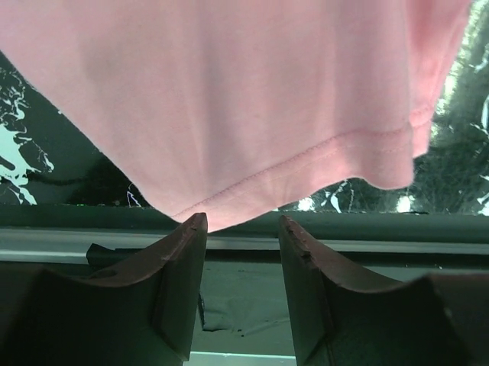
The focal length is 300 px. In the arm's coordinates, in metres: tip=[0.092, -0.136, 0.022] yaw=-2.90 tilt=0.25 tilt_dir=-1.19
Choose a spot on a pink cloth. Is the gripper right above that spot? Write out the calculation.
Pink cloth: at (234, 107)
Going straight down, the gripper lands at: (243, 207)
Gap right in the picture ≈ -0.005 m
Gap up in the picture ≈ 0.056 m
Picture right, in the arm's axes = (cos(yaw), sin(yaw)) = (cos(-2.90), sin(-2.90)) = (-0.971, -0.239)
Picture up, in the arm's axes = (-sin(yaw), cos(yaw)) = (0.239, -0.971)
Move = gap right × picture right + gap up × picture up = -0.005 × (-0.971, -0.239) + 0.056 × (0.239, -0.971) = (0.018, -0.053) m
New position = tip + move = (0.092, -0.136) + (0.018, -0.053) = (0.110, -0.189) m
Distance to move = √(0.018² + (-0.053)²) = 0.056 m
Lined up (within 0.02 m)? 0.056 ≥ 0.02, so no
